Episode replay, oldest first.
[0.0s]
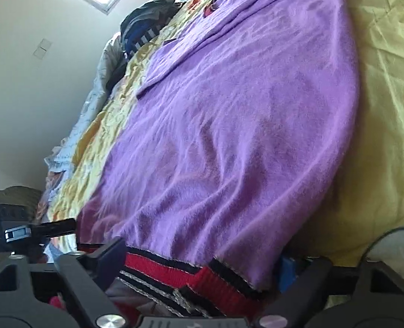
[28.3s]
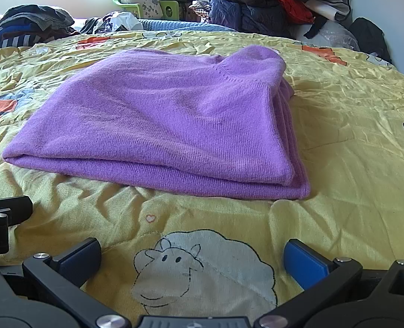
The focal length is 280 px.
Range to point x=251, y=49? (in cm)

30 cm

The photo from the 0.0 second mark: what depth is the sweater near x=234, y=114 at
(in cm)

24 cm

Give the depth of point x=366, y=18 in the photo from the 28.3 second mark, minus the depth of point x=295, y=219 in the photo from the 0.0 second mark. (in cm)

136 cm

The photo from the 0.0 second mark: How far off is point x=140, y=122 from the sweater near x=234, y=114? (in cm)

28 cm

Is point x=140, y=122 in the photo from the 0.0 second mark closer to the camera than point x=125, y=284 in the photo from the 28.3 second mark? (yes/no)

no

